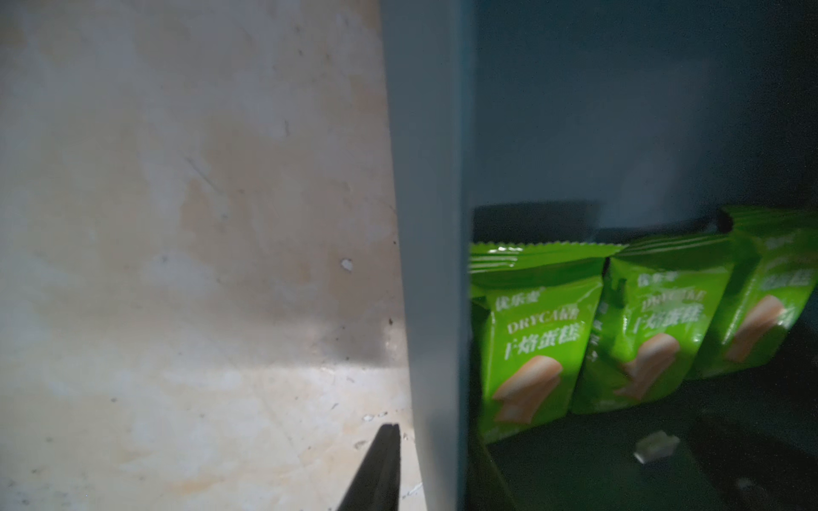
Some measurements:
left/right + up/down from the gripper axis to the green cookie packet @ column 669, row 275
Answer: right: 3.2 in; up: 1.7 in
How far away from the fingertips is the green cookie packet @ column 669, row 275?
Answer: ~3.7 in
